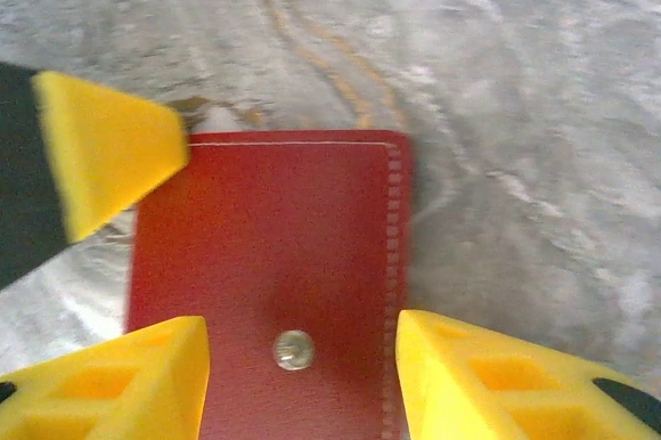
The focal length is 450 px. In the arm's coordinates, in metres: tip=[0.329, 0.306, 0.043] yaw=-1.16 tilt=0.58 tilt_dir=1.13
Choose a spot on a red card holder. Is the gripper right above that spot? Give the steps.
Red card holder: pixel (277, 235)
Going straight down, the gripper lands at: (325, 314)
Gap right in the picture ≈ -0.013 m
Gap up in the picture ≈ 0.019 m
Picture right, in the arm's axes = (cos(yaw), sin(yaw)) = (cos(-1.16), sin(-1.16)) = (0.399, -0.917)
Picture up, in the arm's axes = (-sin(yaw), cos(yaw)) = (0.917, 0.399)
Move = gap right × picture right + gap up × picture up = -0.013 × (0.399, -0.917) + 0.019 × (0.917, 0.399) = (0.012, 0.020) m
New position = tip + move = (0.329, 0.306) + (0.012, 0.020) = (0.341, 0.326) m
Length of the move = √(0.012² + 0.020²) = 0.023 m
Lined up (within 0.02 m)? 0.023 ≥ 0.02, so no
